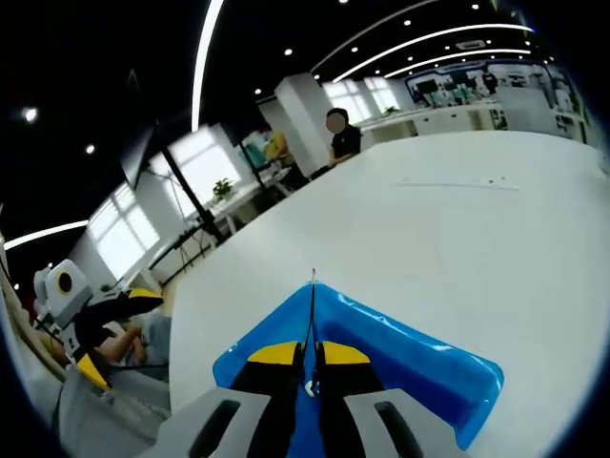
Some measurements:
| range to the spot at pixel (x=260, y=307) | 10.8 inches |
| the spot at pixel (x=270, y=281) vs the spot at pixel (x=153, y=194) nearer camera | the spot at pixel (x=270, y=281) |
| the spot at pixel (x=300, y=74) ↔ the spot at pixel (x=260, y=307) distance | 177.5 inches |
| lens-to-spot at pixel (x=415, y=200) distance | 12.4 inches |
